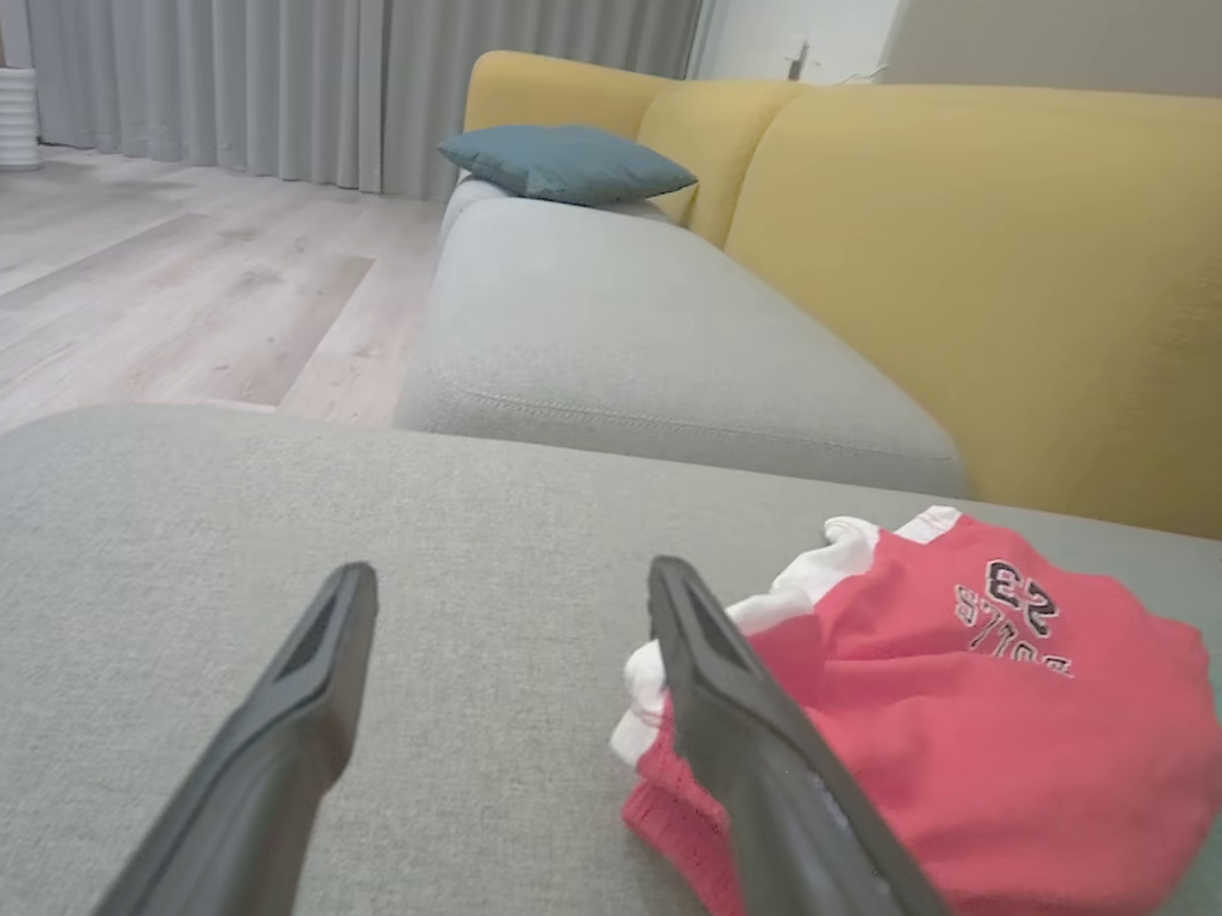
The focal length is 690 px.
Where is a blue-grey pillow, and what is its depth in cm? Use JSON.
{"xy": [567, 163], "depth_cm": 155.4}
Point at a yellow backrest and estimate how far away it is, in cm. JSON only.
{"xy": [1088, 264], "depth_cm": 60.9}
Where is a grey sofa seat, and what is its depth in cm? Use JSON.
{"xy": [650, 336], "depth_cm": 71.3}
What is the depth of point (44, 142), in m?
3.326
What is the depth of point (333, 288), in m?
1.941
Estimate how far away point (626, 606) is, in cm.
30.1
